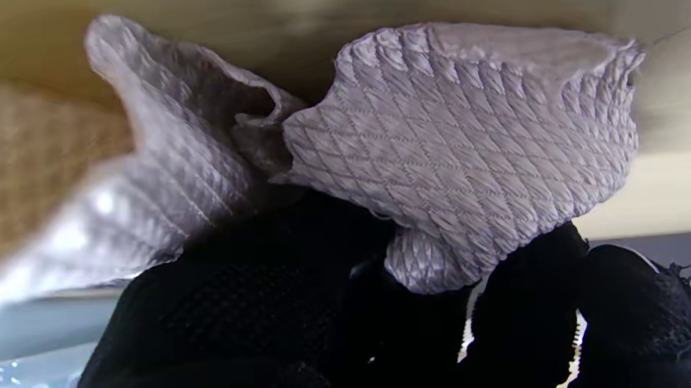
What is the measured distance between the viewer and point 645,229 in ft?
1.309

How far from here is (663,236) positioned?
43.5 centimetres

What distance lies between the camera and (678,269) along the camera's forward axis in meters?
0.427

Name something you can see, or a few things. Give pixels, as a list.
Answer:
- cloth (461, 148)

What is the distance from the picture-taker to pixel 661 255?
1.428 feet

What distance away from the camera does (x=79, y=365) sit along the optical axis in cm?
19.6
